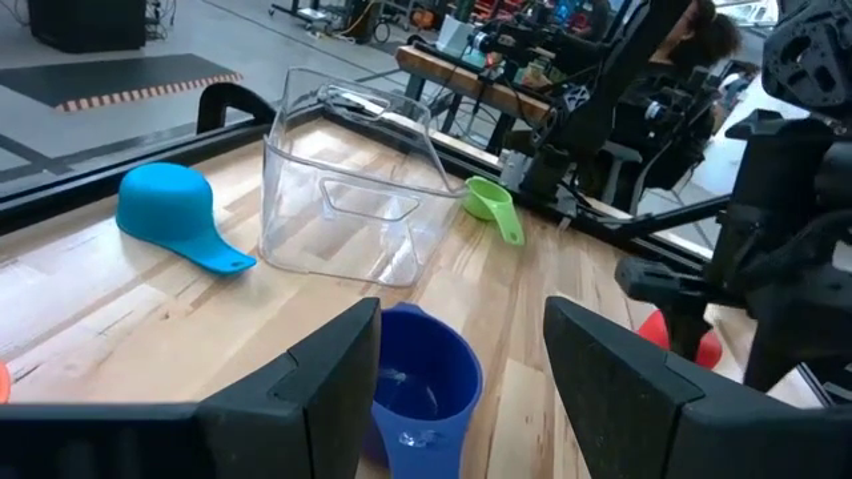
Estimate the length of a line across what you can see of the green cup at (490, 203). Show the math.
Actual span: about 9.2 cm
Edge pixels: (467, 186), (521, 227)
Span in the image = sqrt((521 - 467)^2 + (227 - 186)^2) = 68 px
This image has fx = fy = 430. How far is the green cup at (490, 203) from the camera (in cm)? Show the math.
Depth = focal length * actual span / span in the image = 430 * 9.2 / 68 = 58.2 cm
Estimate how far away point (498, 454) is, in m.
0.29
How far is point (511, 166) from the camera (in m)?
0.72
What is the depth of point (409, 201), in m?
0.34
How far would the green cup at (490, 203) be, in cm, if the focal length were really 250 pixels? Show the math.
Depth = focal length * actual span / span in the image = 250 * 9.2 / 68 = 33.8 cm
